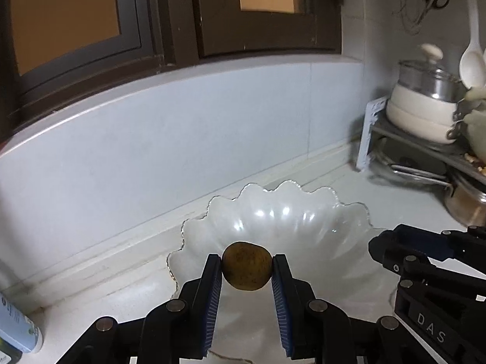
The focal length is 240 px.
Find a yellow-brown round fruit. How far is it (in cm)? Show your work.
Position in the image: (247, 266)
Endpoints: (245, 291), (248, 243)
Size in pixels = √((248 − 245)² + (291 − 243)²) = 48 px
Real size ≈ 2.4 cm
Distance = focal length × real size ÷ size in pixels = 240 × 2.4 ÷ 48 = 12.0 cm
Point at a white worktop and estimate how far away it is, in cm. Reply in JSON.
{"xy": [101, 309], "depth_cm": 27.8}
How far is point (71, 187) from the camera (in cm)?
24.4
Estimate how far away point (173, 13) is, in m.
0.255
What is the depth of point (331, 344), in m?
0.058
